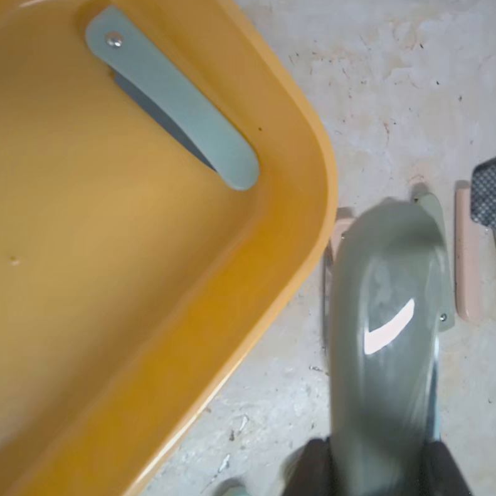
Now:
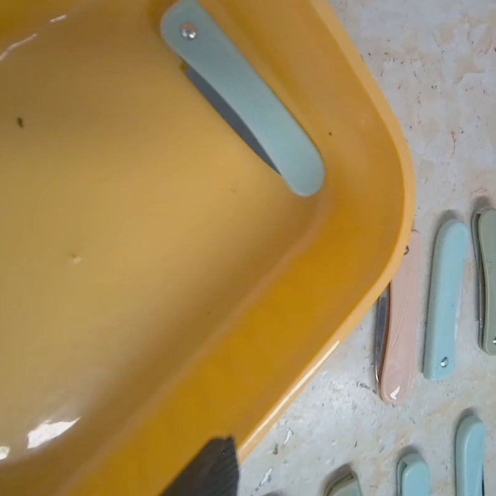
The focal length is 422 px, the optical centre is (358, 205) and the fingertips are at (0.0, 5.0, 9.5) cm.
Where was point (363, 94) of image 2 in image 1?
[278, 86]
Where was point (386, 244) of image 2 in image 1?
[315, 226]
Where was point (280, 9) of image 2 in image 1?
[195, 13]
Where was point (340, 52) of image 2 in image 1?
[252, 49]
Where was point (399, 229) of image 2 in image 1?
[323, 216]
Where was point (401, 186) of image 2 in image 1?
[324, 175]
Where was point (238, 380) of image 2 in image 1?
[182, 365]
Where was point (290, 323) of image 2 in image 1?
[230, 308]
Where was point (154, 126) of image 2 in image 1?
[86, 131]
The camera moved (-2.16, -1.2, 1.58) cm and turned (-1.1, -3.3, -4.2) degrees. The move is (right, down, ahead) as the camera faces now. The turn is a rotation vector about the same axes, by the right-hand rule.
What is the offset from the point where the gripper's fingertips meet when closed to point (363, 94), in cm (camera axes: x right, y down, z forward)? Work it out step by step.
In image 1: (278, 86)
Lens distortion: small
Without the rotation = (278, 86) rotated by (1.1, 3.3, 4.2) degrees = (312, 74)
Disparity in x = 312 − 363 = -51 px
Pixels from centre = 312 − 358 = -46 px
Depth = (focal length × move right − pixels from centre × move ahead) ÷ disparity = (422 × (-2.16) − (-46) × 1.58) ÷ (-51) = (-911.52 − (-72.68)) ÷ (-51) = -838.84 ÷ (-51) = 16.4 cm
Right of the camera ≈ 0.2 cm
Down from the camera ≈ -4.1 cm
From the fingertips = (right, down, depth) − fingertips = (0.2, -4.1, 16.4) − (0.0, 5.0, 9.5) = (0.2, -9.1, 6.9) cm
Between the fingers? no
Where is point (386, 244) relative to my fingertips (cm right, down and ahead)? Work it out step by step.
In image 1: (315, 226)
Lens distortion: small
Without the rotation = (315, 226) rotated by (1.1, 3.3, 4.2) degrees = (338, 216)
Disparity in x = 338 − 386 = -48 px
Pixels from centre = 338 − 358 = -20 px
Depth = (focal length × move right − pixels from centre × move ahead) ÷ disparity = (422 × (-2.16) − (-20) × 1.58) ÷ (-48) = (-911.52 − (-31.6)) ÷ (-48) = -879.92 ÷ (-48) = 18.3 cm
Right of the camera = (x − centre x) × depth ÷ focal length = (386 − 358) × 18.3 ÷ 422 = 1.2 cm
Down from the camera = (y − centre y) × depth ÷ focal length = (244 − 205) × 18.3 ÷ 422 = 1.7 cm
From the fingertips = (right, down, depth) − fingertips = (1.2, 1.7, 18.3) − (0.0, 5.0, 9.5) = (1.2, -3.3, 8.8) cm
Between the fingers? no
